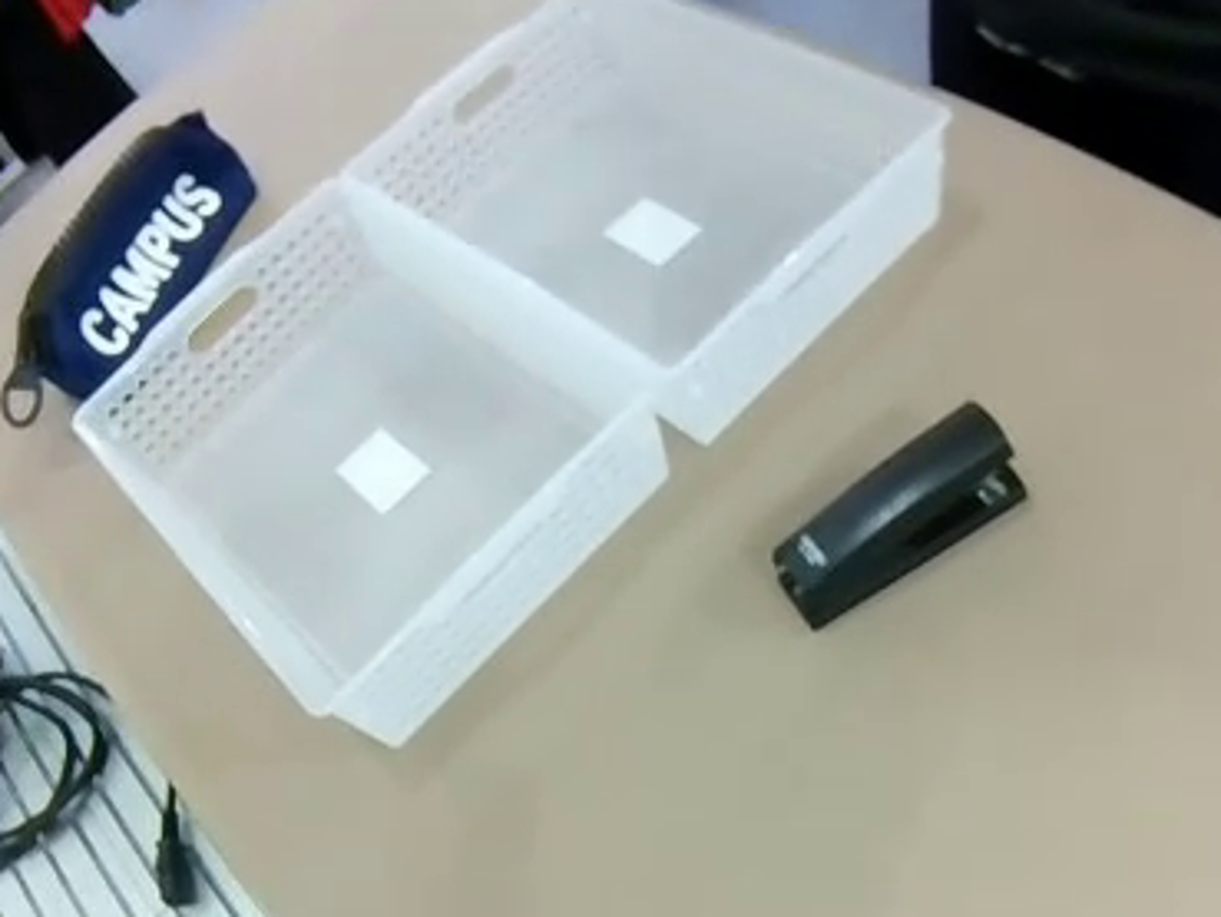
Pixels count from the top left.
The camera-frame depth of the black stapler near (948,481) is 0.493 metres.
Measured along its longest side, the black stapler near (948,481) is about 0.116 metres.
